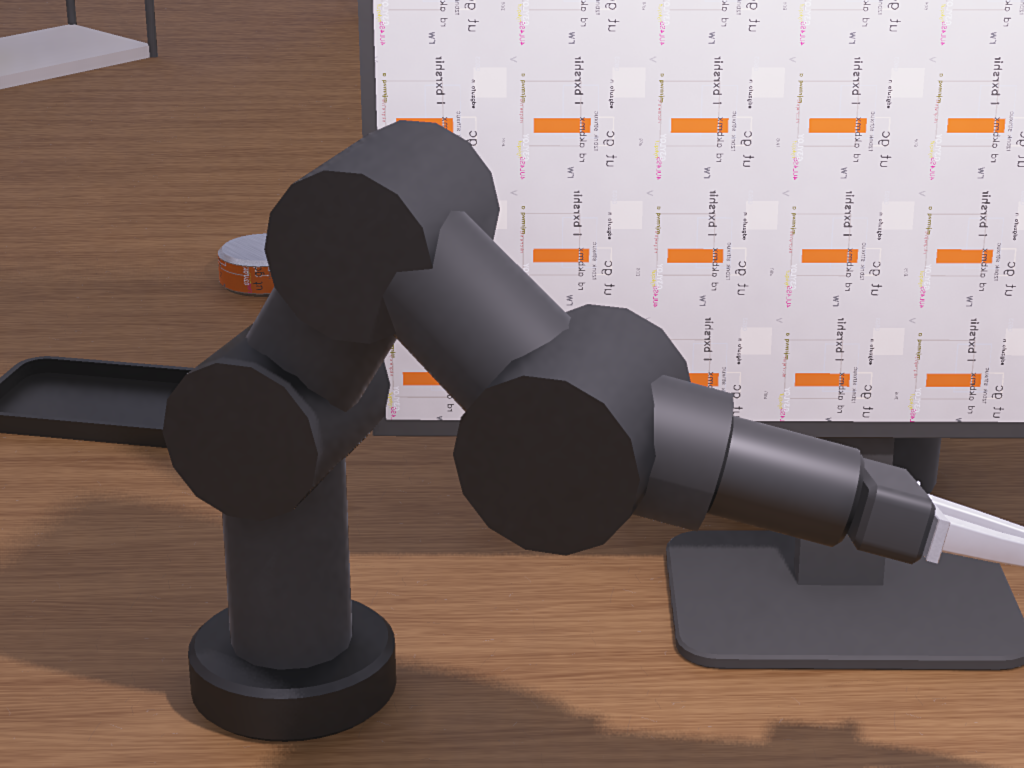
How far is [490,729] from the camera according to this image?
3.803ft

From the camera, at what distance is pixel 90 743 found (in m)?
1.147

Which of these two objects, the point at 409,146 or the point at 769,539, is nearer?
the point at 409,146

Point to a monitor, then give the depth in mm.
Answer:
[761, 257], 1200 mm

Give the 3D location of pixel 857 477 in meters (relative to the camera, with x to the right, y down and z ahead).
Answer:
(0.168, 0.045, 0.973)

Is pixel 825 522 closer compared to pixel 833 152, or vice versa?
pixel 825 522

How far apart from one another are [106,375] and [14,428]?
119 millimetres

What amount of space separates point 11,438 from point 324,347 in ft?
1.827

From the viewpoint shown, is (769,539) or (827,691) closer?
(827,691)

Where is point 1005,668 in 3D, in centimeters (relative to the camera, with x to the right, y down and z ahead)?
(29.9, 17.3, 121.5)

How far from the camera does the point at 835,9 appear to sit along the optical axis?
1.142m

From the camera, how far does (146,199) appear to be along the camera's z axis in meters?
2.099

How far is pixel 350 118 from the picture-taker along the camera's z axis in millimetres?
2391

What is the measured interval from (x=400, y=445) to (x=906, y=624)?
1.452 feet

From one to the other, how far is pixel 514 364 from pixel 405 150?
5.81 inches

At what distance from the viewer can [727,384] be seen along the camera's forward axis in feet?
4.044

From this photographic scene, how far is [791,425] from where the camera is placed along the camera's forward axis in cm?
124.3

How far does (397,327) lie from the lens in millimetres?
1024
